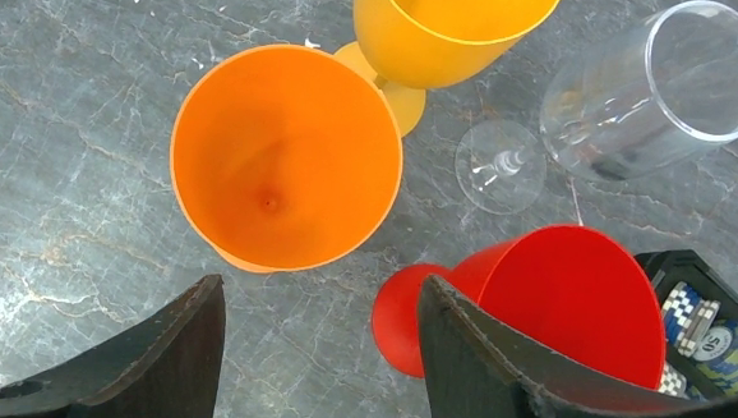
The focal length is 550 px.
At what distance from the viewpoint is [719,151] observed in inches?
17.59

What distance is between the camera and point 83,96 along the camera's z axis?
33.7cm

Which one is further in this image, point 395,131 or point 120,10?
point 120,10

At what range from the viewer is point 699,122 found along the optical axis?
0.832 feet

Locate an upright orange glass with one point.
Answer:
[285, 157]

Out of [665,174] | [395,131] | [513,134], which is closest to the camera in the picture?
[395,131]

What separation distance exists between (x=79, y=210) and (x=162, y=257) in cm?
5.8

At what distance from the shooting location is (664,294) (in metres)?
0.357

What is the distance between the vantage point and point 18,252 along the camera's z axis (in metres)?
0.315

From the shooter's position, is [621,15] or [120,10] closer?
[120,10]

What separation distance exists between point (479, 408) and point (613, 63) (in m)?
0.193

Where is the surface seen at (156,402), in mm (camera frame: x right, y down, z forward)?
(-34, 31, 85)

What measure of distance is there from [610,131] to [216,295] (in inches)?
7.48

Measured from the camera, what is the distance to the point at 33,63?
13.11 inches

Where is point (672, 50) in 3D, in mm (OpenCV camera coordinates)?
(130, -68, 248)

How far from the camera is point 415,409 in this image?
1.179ft

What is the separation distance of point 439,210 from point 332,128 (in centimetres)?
16.1

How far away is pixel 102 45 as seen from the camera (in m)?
0.345
